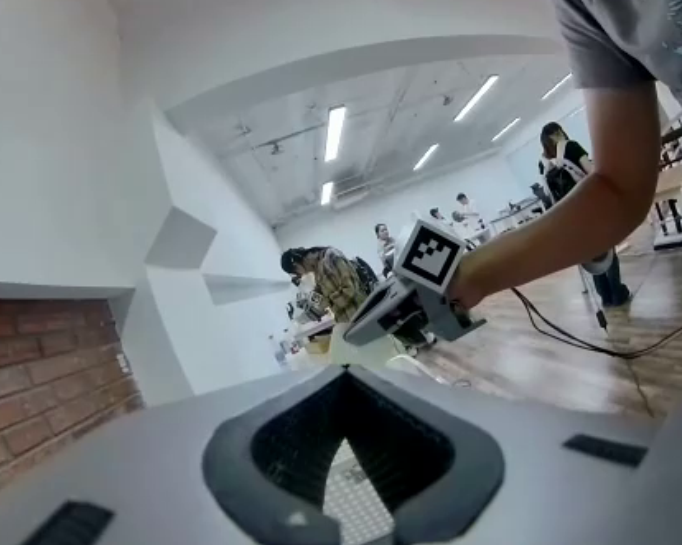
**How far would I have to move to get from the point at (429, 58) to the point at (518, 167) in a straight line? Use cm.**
The vector from the point at (429, 58) to the point at (518, 167) has a length of 487.0 centimeters.

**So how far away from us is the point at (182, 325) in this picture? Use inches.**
Looking through the camera, the point at (182, 325) is about 30.7 inches away.

